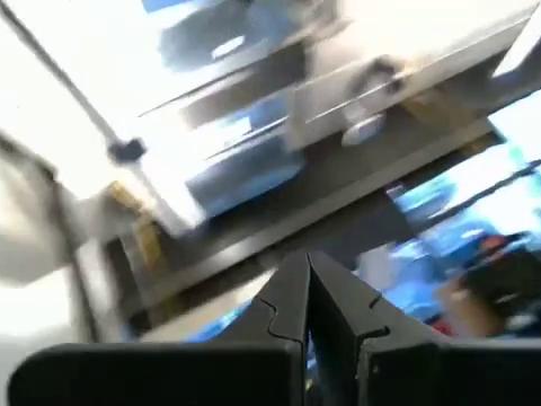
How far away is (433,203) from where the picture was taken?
3.732 metres

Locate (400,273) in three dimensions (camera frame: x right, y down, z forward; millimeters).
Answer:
(1318, 712, 3664)

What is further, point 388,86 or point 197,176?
point 388,86

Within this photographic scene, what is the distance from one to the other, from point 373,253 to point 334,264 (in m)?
3.712

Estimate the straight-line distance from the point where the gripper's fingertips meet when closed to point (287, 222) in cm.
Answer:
363.1

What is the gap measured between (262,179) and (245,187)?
0.189 m

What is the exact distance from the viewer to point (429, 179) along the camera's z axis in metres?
3.789

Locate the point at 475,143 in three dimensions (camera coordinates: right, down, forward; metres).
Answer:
(2.179, -0.630, 3.829)

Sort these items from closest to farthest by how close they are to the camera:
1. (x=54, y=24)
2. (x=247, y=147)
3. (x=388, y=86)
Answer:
1. (x=54, y=24)
2. (x=247, y=147)
3. (x=388, y=86)

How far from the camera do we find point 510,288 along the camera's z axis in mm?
2188

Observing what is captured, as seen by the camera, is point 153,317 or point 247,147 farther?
point 153,317

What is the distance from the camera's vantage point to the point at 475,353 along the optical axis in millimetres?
34

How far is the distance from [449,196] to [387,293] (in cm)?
118.9

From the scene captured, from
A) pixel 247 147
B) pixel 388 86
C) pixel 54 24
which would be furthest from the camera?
pixel 388 86

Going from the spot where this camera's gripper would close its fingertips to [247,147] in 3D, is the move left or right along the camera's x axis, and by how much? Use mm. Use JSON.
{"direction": "left", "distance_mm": 215}

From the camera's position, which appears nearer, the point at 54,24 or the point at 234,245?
the point at 54,24

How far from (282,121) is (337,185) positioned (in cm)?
97.5

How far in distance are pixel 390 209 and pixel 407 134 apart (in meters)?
0.840

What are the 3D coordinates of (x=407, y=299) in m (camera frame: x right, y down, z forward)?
(1.361, 0.957, 3.592)

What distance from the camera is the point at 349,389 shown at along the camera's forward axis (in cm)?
6.5

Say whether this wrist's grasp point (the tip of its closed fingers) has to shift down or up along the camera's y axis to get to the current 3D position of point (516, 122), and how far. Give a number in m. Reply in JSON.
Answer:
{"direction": "up", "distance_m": 0.882}

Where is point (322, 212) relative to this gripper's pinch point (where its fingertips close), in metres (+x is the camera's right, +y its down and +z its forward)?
(0.525, 0.079, 3.612)

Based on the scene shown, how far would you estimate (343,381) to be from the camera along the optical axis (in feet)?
0.227

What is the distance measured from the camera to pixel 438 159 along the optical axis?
3826mm

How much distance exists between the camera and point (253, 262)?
374.6 cm

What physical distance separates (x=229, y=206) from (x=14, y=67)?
2.319 m

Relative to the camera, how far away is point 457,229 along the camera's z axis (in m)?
3.670
